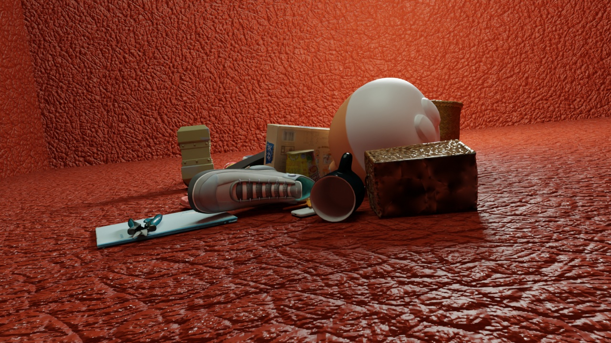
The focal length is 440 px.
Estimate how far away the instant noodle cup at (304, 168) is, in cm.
104.3
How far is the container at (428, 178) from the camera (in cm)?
80.6
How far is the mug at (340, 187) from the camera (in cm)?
80.7
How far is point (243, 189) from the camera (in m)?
0.845
